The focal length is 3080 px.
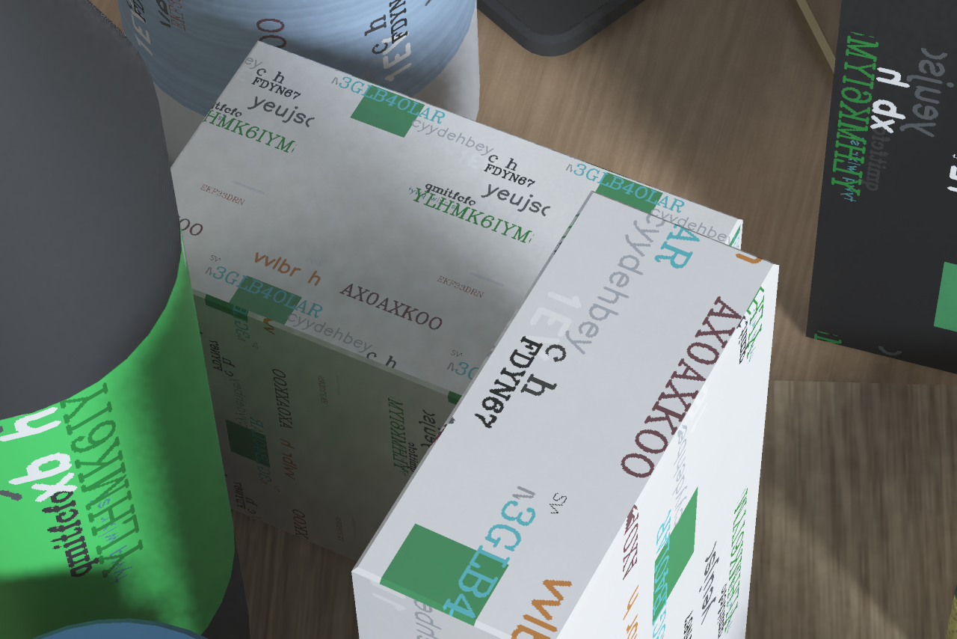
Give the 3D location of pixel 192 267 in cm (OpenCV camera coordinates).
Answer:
(-6.1, -1.1, 65.4)

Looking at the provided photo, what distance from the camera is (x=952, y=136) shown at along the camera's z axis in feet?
2.19

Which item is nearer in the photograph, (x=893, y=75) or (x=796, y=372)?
(x=893, y=75)

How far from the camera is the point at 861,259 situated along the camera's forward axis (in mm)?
715

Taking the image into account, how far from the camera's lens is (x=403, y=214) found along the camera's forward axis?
66.1 cm

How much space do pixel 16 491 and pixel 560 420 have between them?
119 millimetres

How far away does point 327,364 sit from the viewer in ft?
2.13

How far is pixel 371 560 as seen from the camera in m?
0.50

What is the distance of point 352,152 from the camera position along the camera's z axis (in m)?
0.67

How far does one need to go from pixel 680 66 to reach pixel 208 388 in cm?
21.8

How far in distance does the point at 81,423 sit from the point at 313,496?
5.32 inches

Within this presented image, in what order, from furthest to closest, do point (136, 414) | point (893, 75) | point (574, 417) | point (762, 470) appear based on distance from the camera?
point (762, 470) > point (893, 75) > point (136, 414) > point (574, 417)

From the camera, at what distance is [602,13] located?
79.9 cm

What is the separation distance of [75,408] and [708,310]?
0.12 m

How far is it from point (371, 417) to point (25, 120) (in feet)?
0.52

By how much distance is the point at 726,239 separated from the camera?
655 mm

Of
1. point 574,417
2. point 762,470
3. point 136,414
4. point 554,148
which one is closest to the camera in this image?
point 574,417

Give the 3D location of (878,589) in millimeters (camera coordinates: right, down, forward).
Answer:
(92, 62, 706)

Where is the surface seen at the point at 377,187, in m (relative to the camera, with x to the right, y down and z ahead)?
(-0.022, -0.029, 0.665)

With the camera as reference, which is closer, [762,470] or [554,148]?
[762,470]

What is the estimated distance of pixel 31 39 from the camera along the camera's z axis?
1.695 ft

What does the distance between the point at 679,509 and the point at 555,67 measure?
0.914 ft
